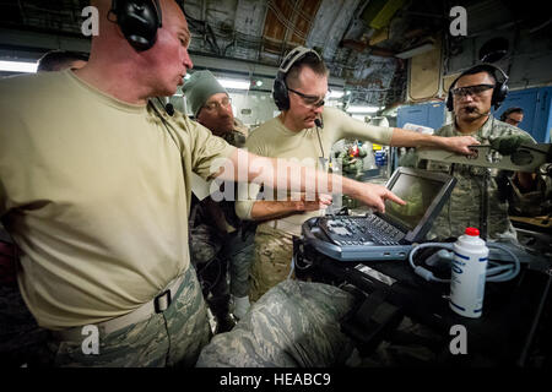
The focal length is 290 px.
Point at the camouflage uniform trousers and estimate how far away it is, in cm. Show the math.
Pixel: (147, 337)
Endpoints: (44, 364), (206, 317)
Size in pixels = sqrt((206 - 44)^2 + (364 - 317)^2) = 169 px
Physical size: about 45.0 cm
Depth = focal length * physical size / size in pixels = 290 * 45.0 / 169 = 77.2 cm
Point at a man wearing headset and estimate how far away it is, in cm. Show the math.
Pixel: (310, 150)
Endpoints: (252, 297), (328, 71)
Size in pixels = sqrt((328 - 252)^2 + (297 - 71)^2) = 238 px
Physical size: about 96.2 cm
Depth = focal length * physical size / size in pixels = 290 * 96.2 / 238 = 117.2 cm
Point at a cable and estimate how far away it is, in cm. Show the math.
Pixel: (491, 271)
Endpoints: (409, 261), (520, 268)
Size in pixels = sqrt((520 - 409)^2 + (268 - 261)^2) = 111 px
Physical size: about 24.3 cm
Depth = focal length * physical size / size in pixels = 290 * 24.3 / 111 = 63.5 cm
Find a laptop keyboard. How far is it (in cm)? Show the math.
Pixel: (361, 230)
Endpoints: (320, 226), (401, 235)
Size in pixels = sqrt((401 - 320)^2 + (235 - 226)^2) = 81 px
Physical size: about 24.5 cm
Depth = focal length * physical size / size in pixels = 290 * 24.5 / 81 = 87.7 cm
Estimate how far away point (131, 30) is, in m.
0.620
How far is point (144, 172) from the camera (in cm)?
69.7
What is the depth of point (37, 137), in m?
0.590
